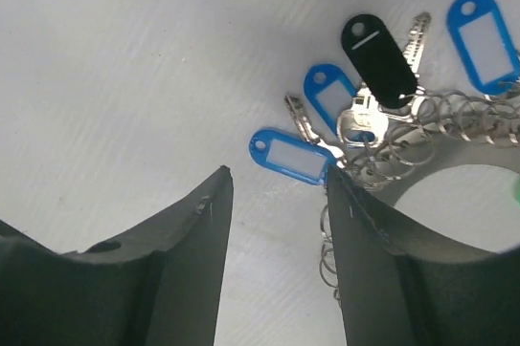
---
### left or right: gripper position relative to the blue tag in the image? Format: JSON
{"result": "left"}

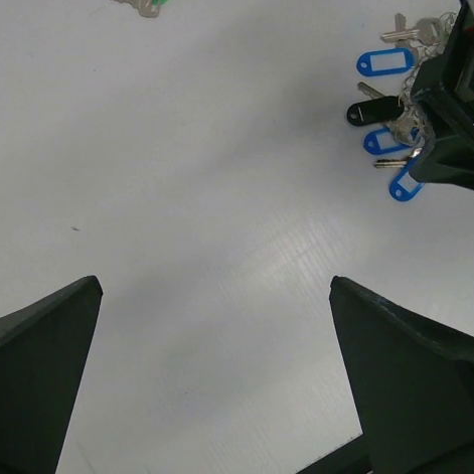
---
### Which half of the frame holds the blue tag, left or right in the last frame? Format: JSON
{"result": "right"}

